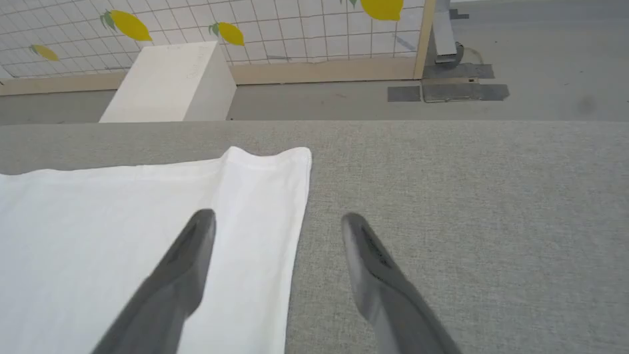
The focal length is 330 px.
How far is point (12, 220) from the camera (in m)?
0.310
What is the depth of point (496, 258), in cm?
19.8
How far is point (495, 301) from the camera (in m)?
0.185
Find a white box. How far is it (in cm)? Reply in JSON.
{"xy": [176, 89], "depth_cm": 72.4}
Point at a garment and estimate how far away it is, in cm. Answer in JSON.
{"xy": [57, 242], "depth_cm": 28.1}
